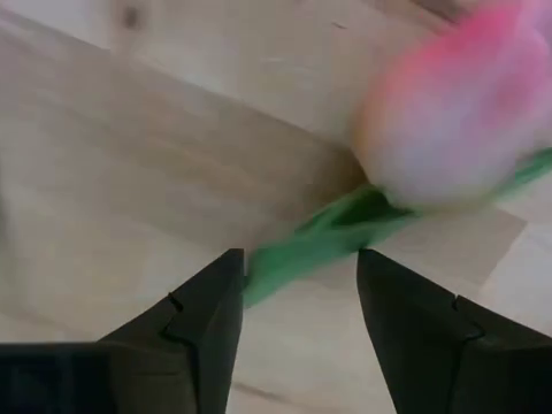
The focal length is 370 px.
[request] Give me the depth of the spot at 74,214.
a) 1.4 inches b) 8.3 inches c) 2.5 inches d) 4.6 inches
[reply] d
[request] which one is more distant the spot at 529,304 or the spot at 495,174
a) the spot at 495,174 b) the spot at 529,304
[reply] b
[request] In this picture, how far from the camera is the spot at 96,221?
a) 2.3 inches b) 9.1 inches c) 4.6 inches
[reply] c
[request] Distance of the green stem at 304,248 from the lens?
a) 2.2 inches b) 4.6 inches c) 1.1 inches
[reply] b
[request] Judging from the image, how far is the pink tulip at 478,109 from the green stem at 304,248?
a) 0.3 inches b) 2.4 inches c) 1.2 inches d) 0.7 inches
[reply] b
